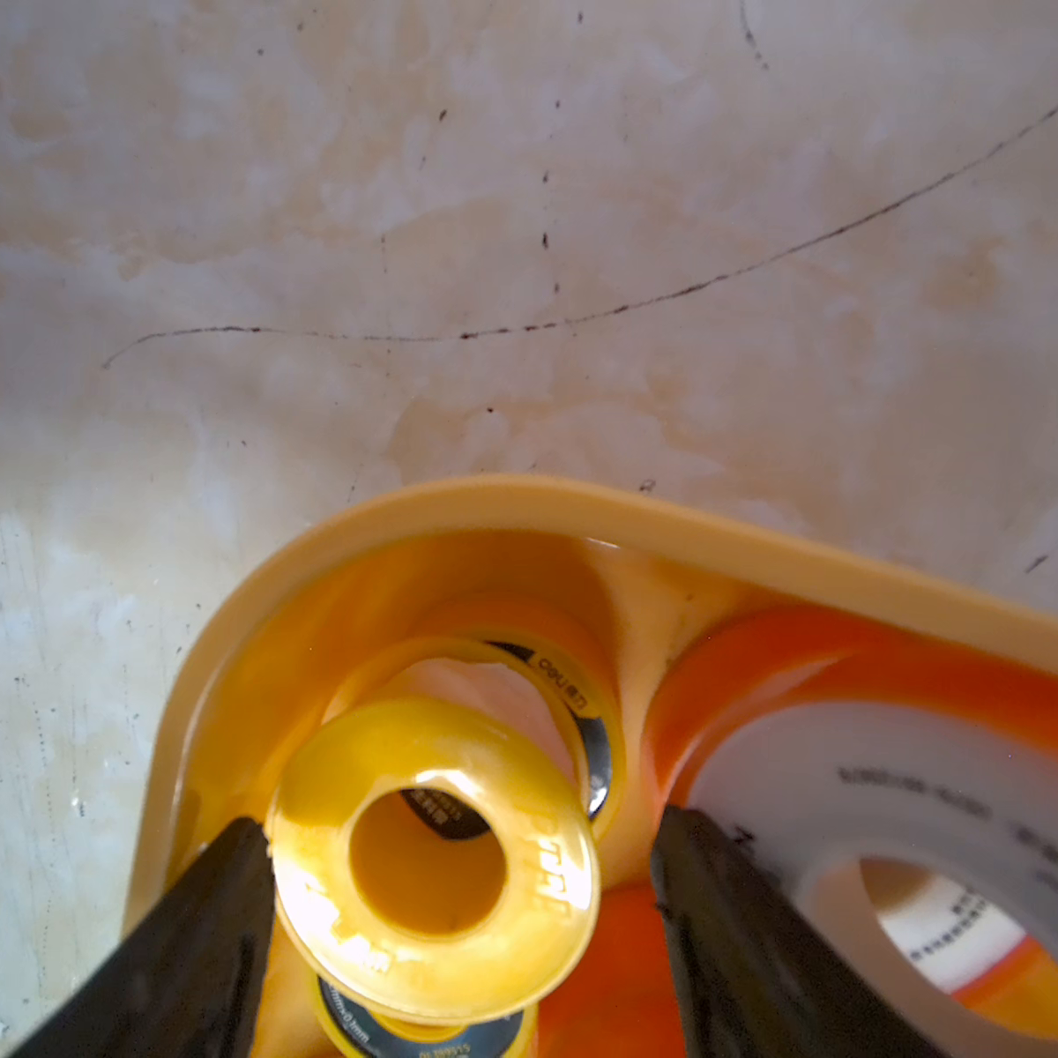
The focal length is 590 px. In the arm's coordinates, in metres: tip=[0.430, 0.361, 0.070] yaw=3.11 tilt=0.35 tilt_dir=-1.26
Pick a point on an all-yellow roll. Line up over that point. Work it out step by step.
All-yellow roll: at (319, 916)
Going straight down, the gripper lands at: (477, 810)
Error right in the image: about -0.023 m
Error up in the image: about -0.008 m
Image right, in the arm's axes = (cos(yaw), sin(yaw)) = (cos(3.11), sin(3.11)) = (-1.000, 0.032)
Image up, in the arm's axes = (-sin(yaw), cos(yaw)) = (-0.032, -1.000)
Move = error right * image right + error up * image up = -0.023 * (-1.000, 0.032) + (-0.008) * (-0.032, -1.000) = (0.023, 0.007) m
Target = tip + move = (0.430, 0.361) + (0.023, 0.007) = (0.453, 0.368) m
Distance to move = sqrt(0.023^2 + 0.007^2) = 0.024 m
Lined up before the move (within 0.02 m)? 0.024 >= 0.02, so no
